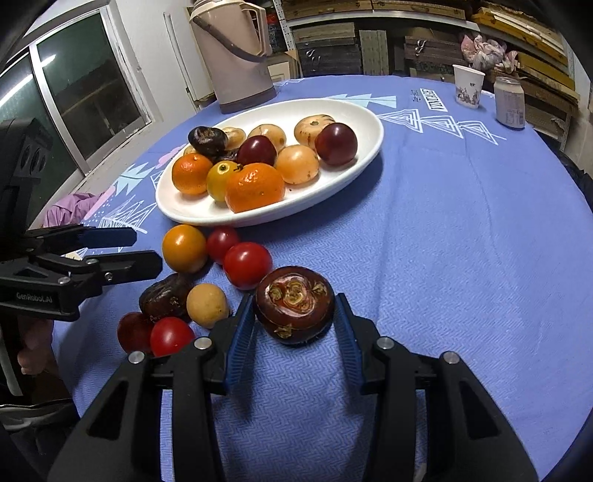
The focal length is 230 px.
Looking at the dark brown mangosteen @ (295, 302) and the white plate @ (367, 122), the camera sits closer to the dark brown mangosteen.
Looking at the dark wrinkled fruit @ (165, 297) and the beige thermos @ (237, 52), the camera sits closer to the dark wrinkled fruit.
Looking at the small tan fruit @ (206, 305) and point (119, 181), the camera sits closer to the small tan fruit @ (206, 305).
